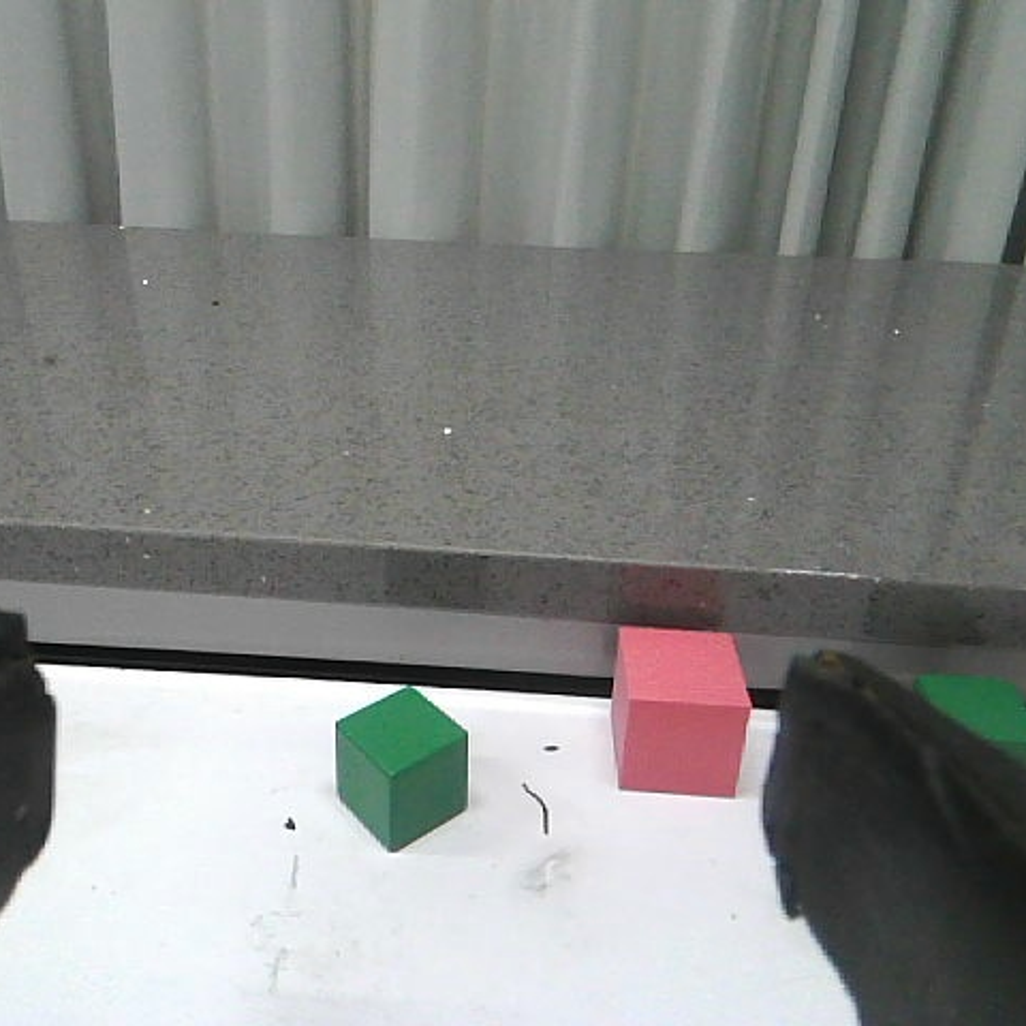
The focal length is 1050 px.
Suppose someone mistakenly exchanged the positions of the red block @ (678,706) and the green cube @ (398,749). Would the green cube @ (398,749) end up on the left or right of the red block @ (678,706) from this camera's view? right
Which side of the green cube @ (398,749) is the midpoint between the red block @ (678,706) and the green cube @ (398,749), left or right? right
